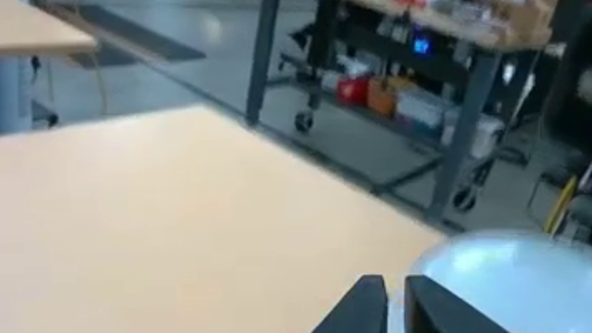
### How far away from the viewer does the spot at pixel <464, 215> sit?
2540 mm

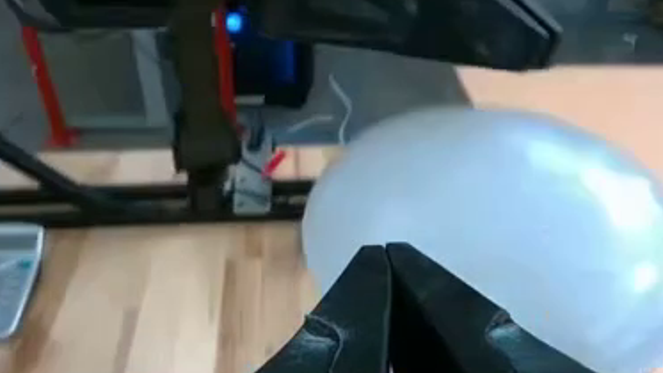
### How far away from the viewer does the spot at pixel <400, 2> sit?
152 mm

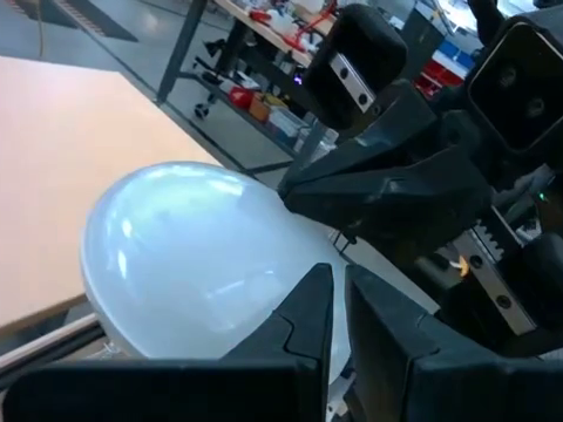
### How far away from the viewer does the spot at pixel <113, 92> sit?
1102 mm

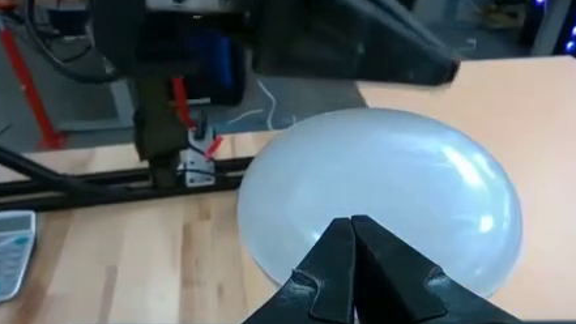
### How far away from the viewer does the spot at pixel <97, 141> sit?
2232 mm

